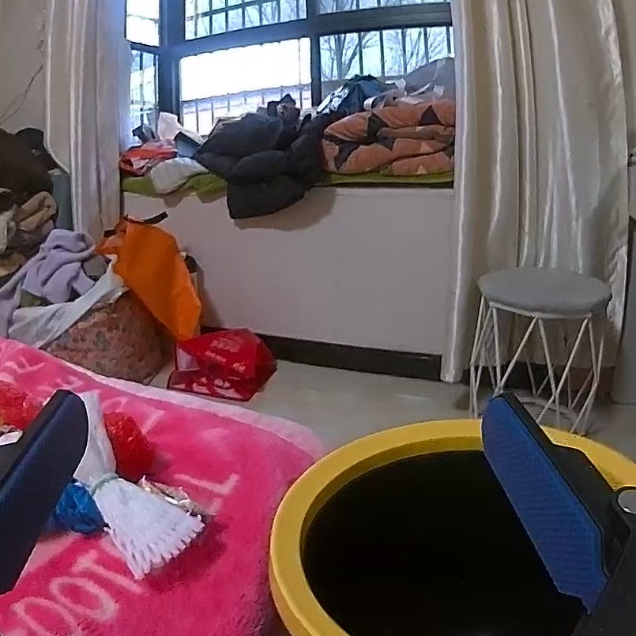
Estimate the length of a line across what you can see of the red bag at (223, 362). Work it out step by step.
Real span ≈ 34.4 cm
Opposite edges: (177, 353), (273, 372)
Span in pixels = √((273 − 177)² + (372 − 353)²) = 98 px
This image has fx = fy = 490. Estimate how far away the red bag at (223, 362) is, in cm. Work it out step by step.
Depth = focal length × real span ÷ span in pixels = 490 × 34.4 ÷ 98 = 172.0 cm
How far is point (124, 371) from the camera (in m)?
1.558
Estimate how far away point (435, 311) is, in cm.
152.1
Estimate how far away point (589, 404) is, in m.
1.031
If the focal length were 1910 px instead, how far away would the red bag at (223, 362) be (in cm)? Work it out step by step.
Depth = focal length × real span ÷ span in pixels = 1910 × 34.4 ÷ 98 = 670.4 cm
